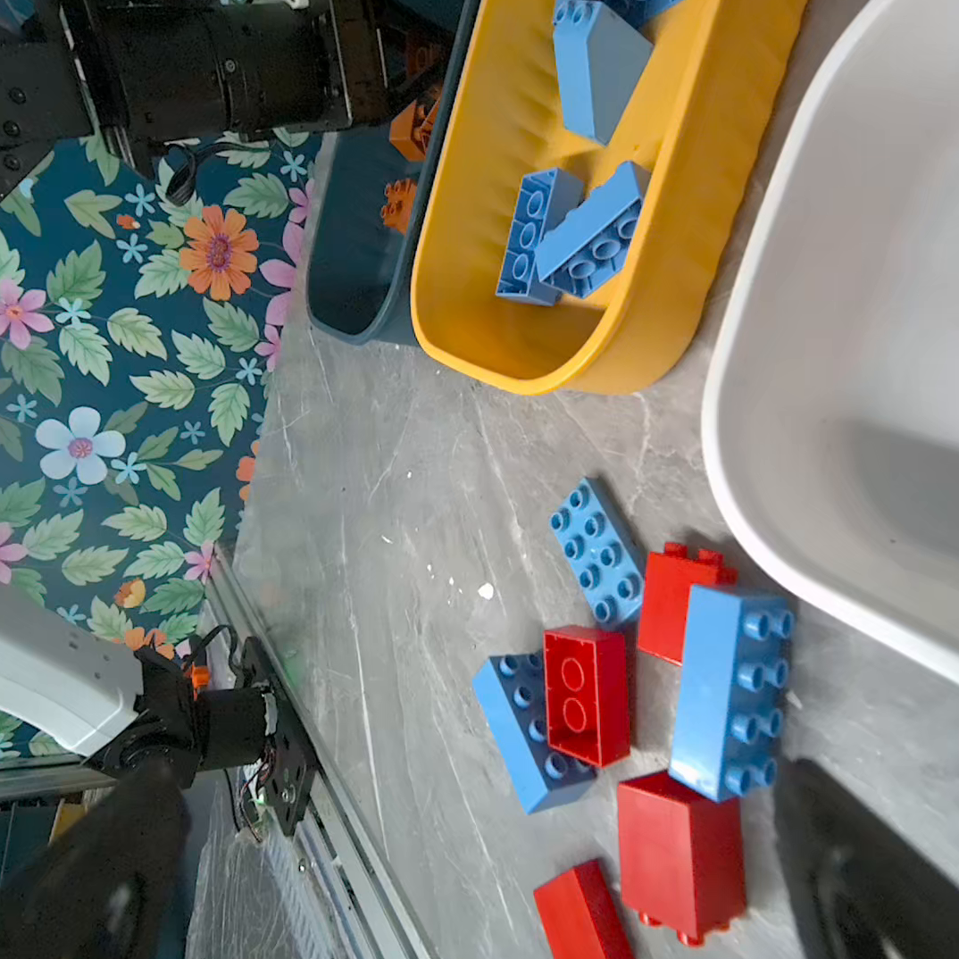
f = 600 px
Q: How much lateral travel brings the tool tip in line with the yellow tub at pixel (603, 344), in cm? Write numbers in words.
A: Right by five centimetres
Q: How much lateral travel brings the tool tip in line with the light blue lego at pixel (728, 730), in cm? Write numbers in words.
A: Right by nine centimetres
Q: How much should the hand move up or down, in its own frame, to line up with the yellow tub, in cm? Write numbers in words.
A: Up by two centimetres
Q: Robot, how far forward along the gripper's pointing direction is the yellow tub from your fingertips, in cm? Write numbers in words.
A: Fifteen centimetres
